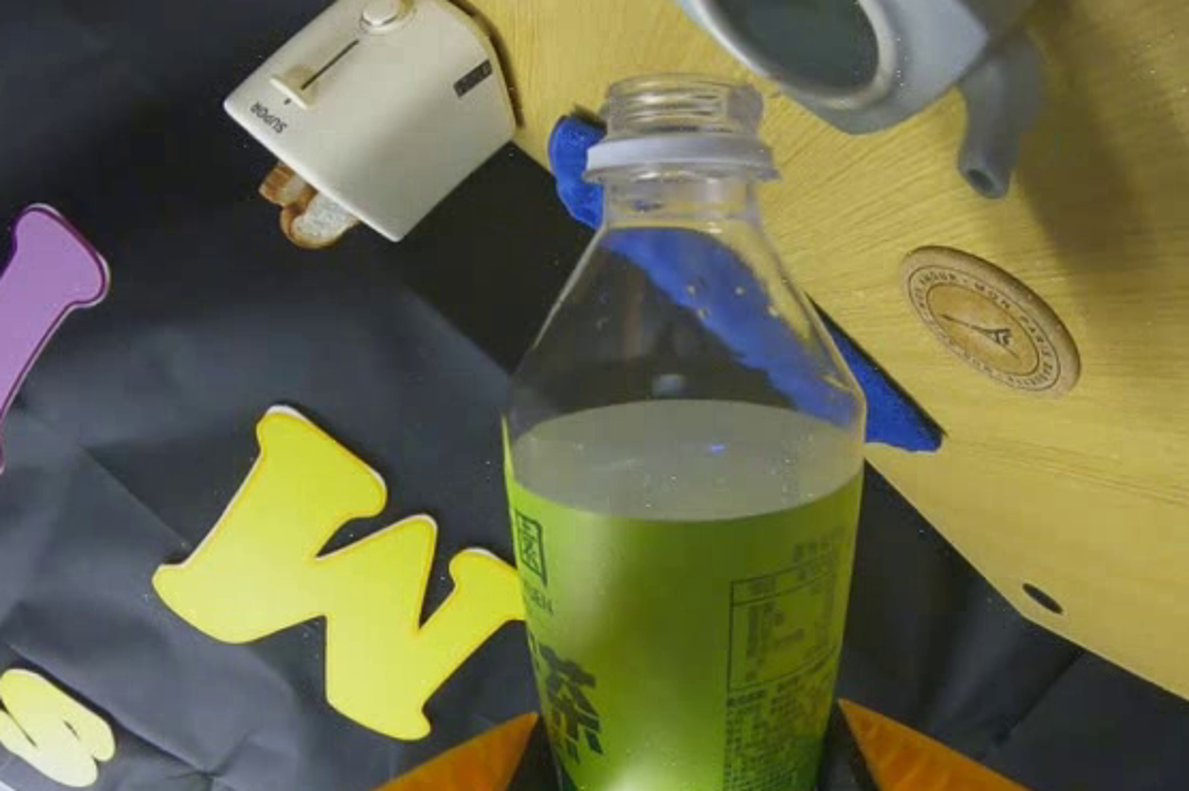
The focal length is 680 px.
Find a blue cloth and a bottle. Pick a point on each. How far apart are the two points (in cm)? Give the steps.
Blue cloth: at (683, 259), depth ≈ 9.7 cm
Bottle: at (683, 394), depth ≈ 9.2 cm
Offset in the image plane ≈ 2.3 cm
Depth offset = 9.7 − 9.2 = 0.5 cm
Straight-line distance = √(offset in the image plane² + depth offset²) = √(2.3² + 0.5²) = 2.4 cm
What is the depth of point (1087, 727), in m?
0.714
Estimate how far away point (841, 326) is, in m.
0.436
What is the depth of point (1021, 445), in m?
0.394
